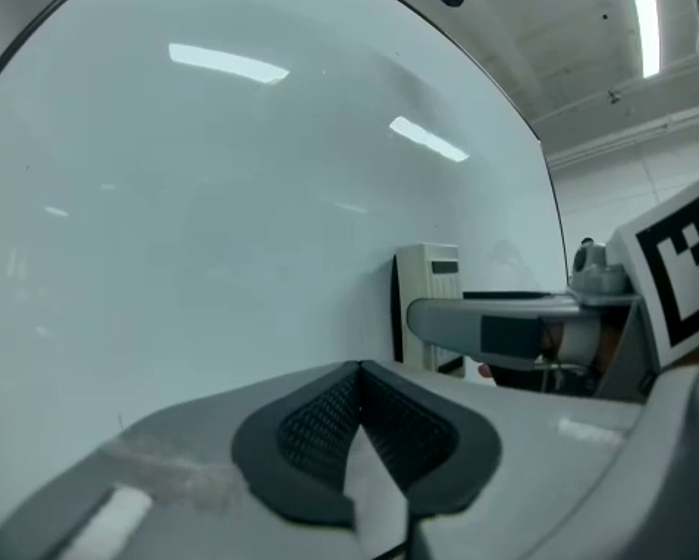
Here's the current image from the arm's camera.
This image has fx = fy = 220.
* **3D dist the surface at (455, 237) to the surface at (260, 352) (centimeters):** 23
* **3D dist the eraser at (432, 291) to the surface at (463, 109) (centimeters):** 35
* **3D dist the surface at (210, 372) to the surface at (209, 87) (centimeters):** 20
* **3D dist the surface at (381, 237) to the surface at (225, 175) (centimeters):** 13
